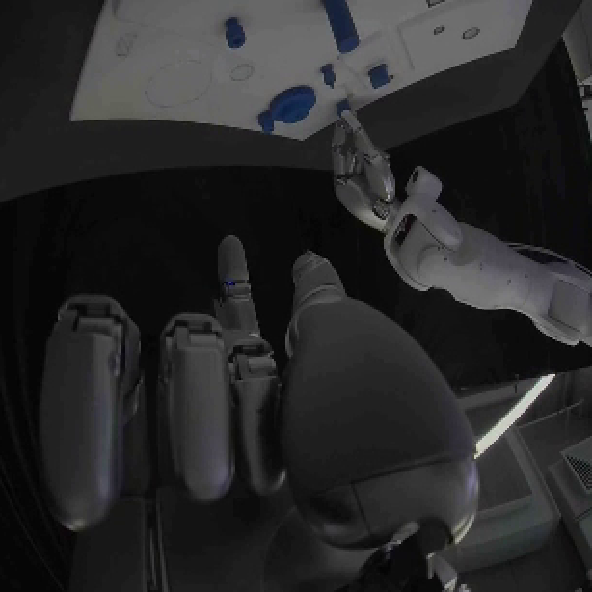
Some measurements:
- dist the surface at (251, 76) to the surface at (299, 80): 6.4 cm.
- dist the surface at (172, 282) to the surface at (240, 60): 66.0 cm.
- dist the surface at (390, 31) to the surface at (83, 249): 83.1 cm.
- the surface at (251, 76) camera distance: 22.6 cm.
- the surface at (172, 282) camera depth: 75.0 cm.
